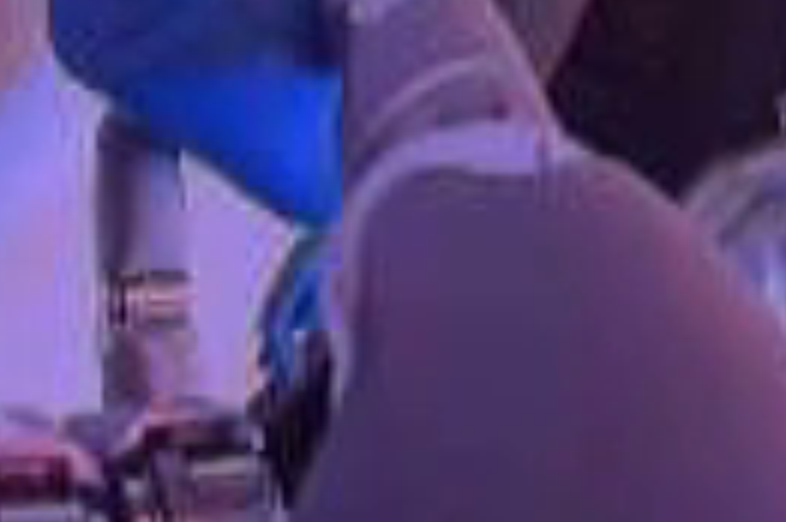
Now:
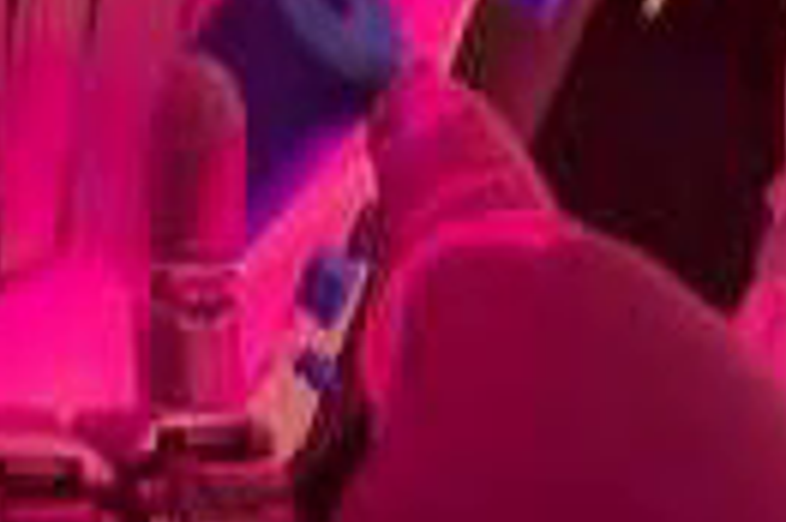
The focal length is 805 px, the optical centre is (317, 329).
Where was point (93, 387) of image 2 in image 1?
hidden
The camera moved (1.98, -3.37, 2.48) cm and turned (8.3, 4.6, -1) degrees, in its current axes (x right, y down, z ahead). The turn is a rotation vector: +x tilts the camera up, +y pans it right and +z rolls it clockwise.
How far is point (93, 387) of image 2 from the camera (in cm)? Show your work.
Same point in image 1: hidden, so can't triangulate
Depth by eye: about 20.6 cm
